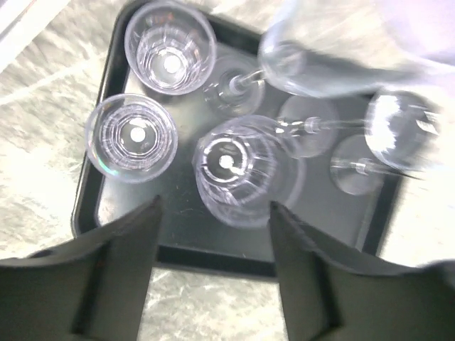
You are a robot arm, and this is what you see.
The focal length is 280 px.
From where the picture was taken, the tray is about 29.7 centimeters away.
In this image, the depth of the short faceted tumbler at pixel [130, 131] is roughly 26.1 centimeters.
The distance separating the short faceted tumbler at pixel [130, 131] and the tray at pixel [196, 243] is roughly 13.3 centimeters.
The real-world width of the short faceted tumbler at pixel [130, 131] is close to 6.3 centimeters.
